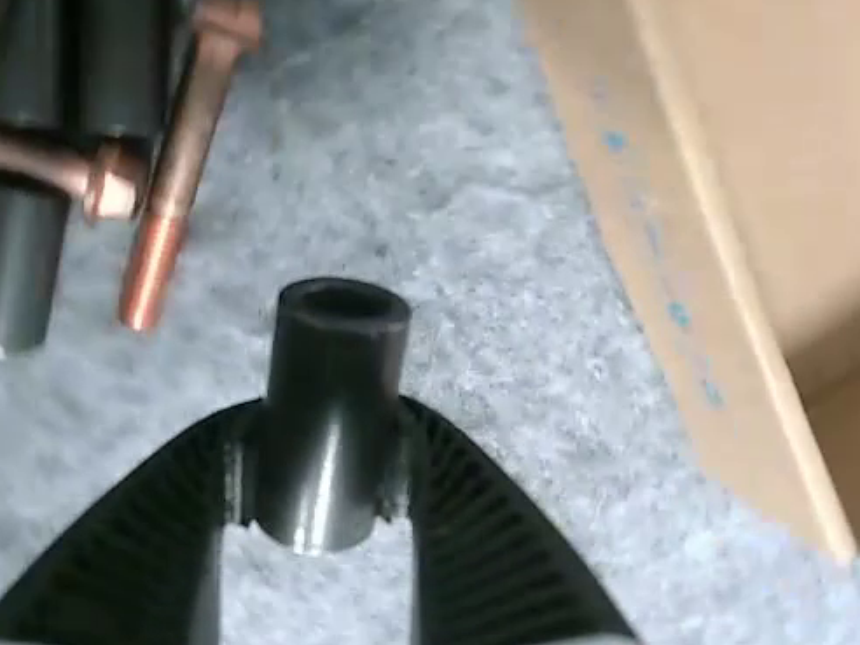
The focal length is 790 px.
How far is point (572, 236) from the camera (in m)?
0.198
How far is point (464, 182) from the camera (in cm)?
18.8
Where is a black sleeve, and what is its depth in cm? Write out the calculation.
Position in the image: (339, 352)
Endpoints: (314, 555), (326, 277)
Size in pixels = √((326 − 314)² + (555 − 277)²) = 278 px
Actual size ≈ 3.9 cm
Depth = focal length × actual size / size in pixels = 790 × 3.9 / 278 = 11.1 cm
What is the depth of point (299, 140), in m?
0.178
